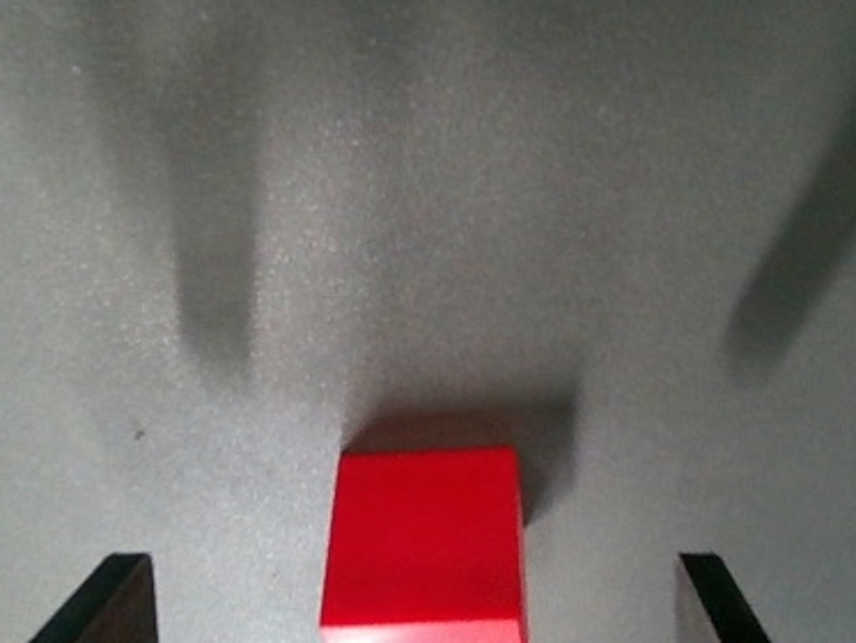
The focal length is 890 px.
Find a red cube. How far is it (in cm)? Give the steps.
Pixel: (425, 568)
Endpoints: (324, 579), (523, 569)
Apparent size = √((523 − 324)² + (579 − 569)²) = 199 px
Real size ≈ 3.4 cm
Depth = focal length × real size ÷ apparent size = 890 × 3.4 ÷ 199 = 15.2 cm
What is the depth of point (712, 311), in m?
0.147
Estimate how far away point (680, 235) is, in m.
0.137
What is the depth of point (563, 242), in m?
0.139
